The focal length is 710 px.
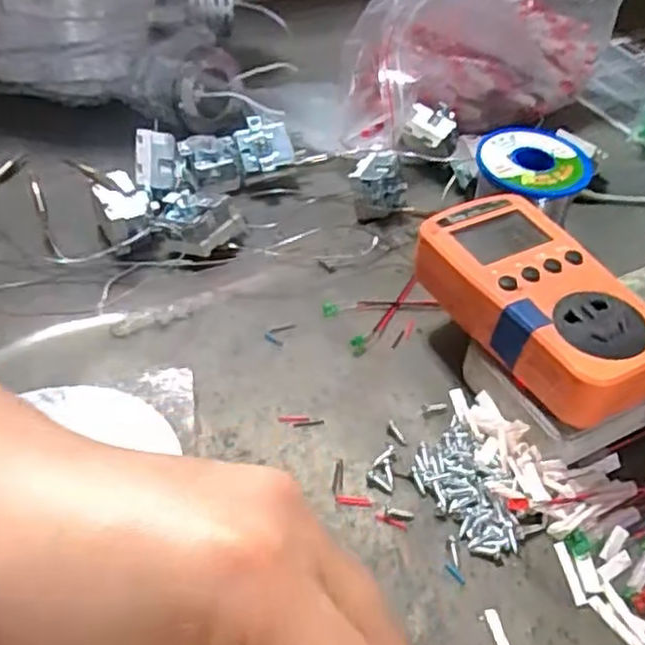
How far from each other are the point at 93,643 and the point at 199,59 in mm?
429

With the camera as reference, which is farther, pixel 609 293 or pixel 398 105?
pixel 398 105

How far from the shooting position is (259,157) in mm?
466

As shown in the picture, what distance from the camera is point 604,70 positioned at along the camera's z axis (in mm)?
620

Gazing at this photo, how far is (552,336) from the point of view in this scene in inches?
11.67

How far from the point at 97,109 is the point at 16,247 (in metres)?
0.154

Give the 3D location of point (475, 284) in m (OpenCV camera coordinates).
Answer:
(0.070, -0.017, 0.320)

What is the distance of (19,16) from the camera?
1.615ft

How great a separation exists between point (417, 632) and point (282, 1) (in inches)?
22.99

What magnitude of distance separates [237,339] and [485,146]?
0.181 m

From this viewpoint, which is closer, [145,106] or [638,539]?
[638,539]

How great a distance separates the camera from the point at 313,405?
35.0cm

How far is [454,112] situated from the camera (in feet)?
1.620

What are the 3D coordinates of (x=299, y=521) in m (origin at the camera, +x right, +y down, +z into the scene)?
(-0.005, 0.043, 0.151)

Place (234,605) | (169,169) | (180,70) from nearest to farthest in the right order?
(234,605), (169,169), (180,70)

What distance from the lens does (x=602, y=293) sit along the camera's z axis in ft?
1.035

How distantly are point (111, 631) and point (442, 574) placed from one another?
0.181 m

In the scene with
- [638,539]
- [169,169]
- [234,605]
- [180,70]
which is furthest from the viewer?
[180,70]

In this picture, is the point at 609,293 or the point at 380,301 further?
the point at 380,301

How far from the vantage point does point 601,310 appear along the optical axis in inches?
12.16

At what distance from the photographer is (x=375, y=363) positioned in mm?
373

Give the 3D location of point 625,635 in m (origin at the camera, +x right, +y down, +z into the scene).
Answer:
(0.122, 0.126, 0.267)
